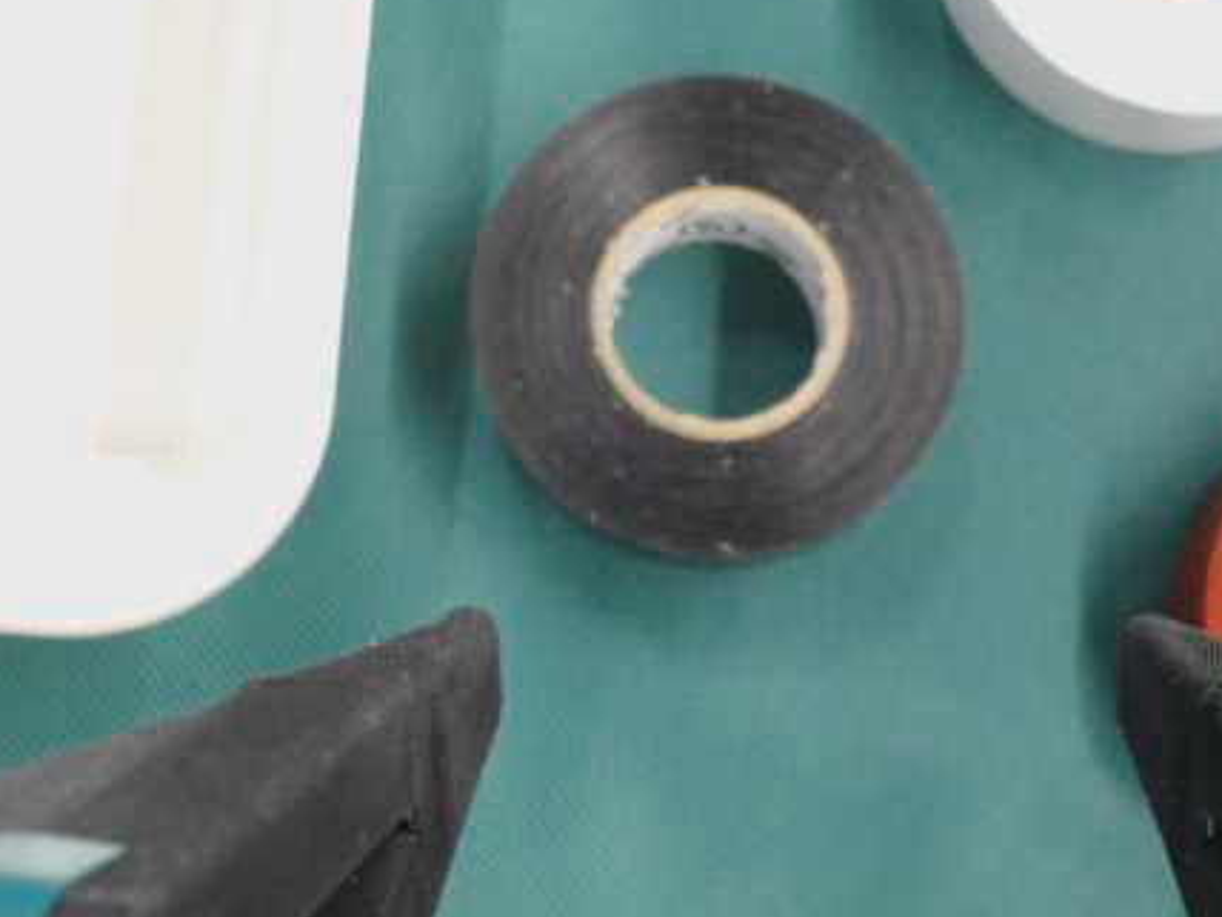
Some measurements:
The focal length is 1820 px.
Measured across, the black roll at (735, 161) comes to 6.9 centimetres.
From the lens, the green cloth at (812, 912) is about 26.9 centimetres away.
